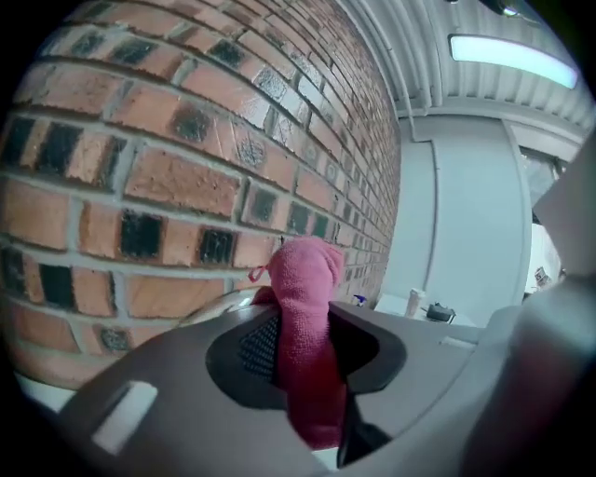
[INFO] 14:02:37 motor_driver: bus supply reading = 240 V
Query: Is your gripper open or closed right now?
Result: Closed on something
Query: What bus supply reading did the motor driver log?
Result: 240 V
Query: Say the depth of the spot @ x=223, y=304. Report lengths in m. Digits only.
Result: 0.15
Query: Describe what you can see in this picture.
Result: A wide-angle view shows a gripper holding a pink cloth beside a brick wall, with a pale wall and a lit ceiling light to the right.
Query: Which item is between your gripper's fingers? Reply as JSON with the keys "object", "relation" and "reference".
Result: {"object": "pink cloth", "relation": "between", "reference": "gripper fingers"}
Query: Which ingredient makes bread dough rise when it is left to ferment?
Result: Yeast
